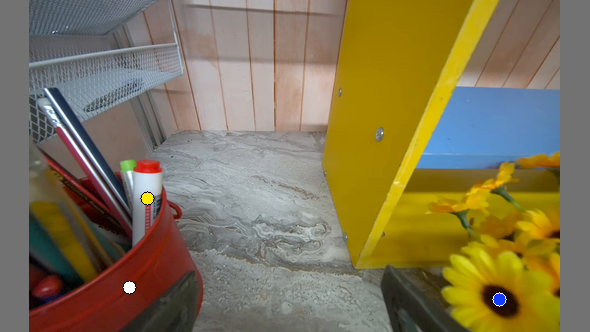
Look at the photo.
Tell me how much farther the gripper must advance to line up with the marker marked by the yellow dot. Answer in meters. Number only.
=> 0.036
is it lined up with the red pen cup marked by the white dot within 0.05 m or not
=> No
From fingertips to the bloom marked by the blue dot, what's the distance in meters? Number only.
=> 0.088
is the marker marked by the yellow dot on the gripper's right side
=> No
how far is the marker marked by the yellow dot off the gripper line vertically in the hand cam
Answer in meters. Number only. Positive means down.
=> -0.019
